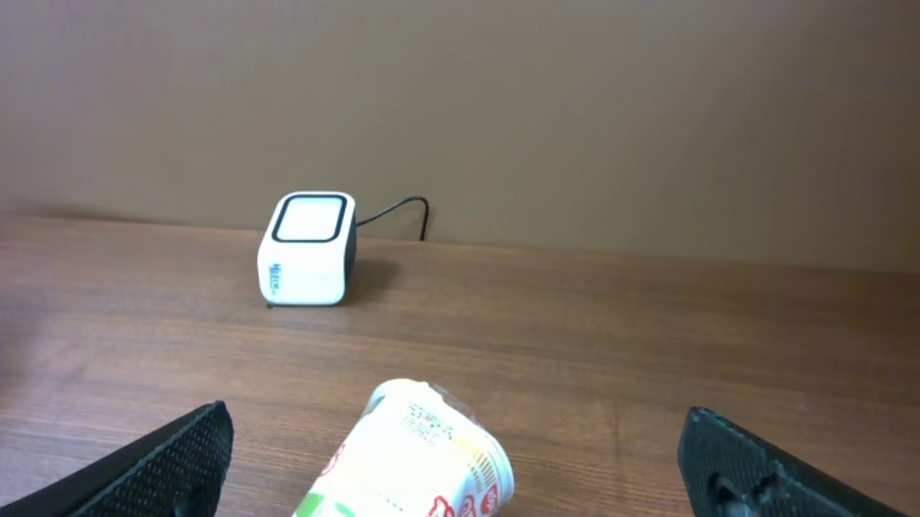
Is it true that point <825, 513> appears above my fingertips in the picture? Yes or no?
no

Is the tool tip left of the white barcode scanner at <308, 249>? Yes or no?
no

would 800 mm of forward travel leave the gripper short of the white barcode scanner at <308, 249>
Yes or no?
no

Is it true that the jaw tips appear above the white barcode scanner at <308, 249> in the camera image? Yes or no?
no

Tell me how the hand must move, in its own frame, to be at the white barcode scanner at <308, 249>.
left by 154 mm, down by 121 mm and forward by 367 mm

